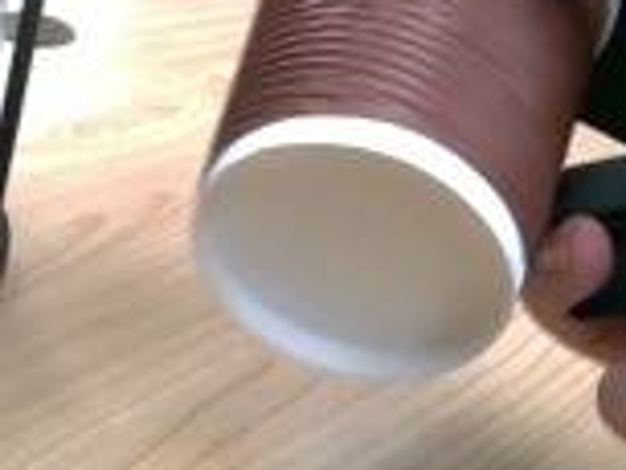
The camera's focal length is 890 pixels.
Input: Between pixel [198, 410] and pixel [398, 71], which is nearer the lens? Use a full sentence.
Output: From the camera's viewpoint, the closer of pixel [398, 71] and pixel [198, 410] is pixel [398, 71].
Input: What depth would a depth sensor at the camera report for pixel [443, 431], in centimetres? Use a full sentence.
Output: In this image, the depth of pixel [443, 431] is roughly 29.3 centimeters.
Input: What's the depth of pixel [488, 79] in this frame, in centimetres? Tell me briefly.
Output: Pixel [488, 79] is at a depth of 16.4 centimeters.
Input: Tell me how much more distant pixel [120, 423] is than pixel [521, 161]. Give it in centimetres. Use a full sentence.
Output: Along the viewing axis, pixel [120, 423] lies beyond pixel [521, 161] by 9.3 centimeters.
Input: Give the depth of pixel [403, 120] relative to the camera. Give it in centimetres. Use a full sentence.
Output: In this image, the depth of pixel [403, 120] is roughly 15.3 centimeters.
